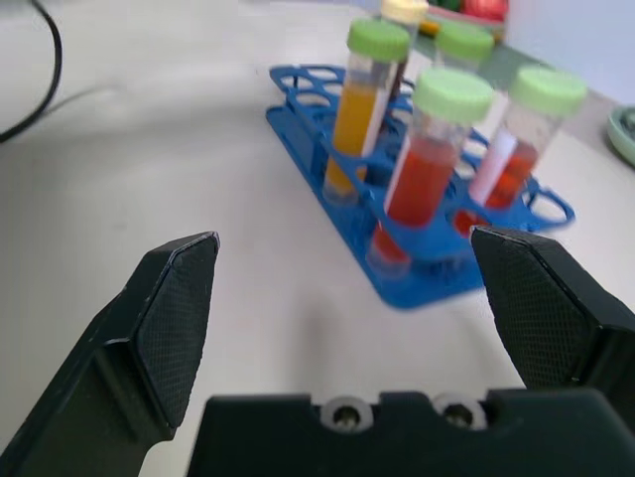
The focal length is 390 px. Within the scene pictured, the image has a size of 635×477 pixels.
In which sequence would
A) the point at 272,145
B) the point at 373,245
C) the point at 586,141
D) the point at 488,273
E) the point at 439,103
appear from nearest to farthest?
the point at 488,273
the point at 439,103
the point at 373,245
the point at 272,145
the point at 586,141

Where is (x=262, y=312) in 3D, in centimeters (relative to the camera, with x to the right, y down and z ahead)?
(-2.6, 3.8, 20.0)

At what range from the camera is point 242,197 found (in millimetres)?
263

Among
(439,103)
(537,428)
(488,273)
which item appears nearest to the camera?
(537,428)

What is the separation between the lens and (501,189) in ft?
0.719

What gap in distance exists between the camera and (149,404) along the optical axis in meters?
0.066

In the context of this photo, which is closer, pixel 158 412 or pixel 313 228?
pixel 158 412

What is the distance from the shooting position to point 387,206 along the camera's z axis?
0.680ft

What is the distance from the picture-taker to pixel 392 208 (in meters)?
0.203

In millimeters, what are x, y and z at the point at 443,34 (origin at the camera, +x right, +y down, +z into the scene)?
(78, -122, 233)

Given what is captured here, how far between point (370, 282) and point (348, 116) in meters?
0.101

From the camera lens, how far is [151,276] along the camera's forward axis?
2.79 inches

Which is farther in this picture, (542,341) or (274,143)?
(274,143)

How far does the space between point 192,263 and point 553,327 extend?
0.071 metres

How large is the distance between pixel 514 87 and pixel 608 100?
1.513ft

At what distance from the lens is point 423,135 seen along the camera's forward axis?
0.173 m

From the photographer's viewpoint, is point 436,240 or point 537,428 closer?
point 537,428

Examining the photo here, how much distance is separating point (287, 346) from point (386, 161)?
0.128 meters

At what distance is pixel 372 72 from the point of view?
21.8 cm

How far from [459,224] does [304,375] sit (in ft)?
0.398

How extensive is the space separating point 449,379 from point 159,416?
154 millimetres

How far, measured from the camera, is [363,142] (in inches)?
9.65

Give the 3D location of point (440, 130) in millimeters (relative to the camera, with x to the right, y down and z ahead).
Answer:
(55, -46, 168)
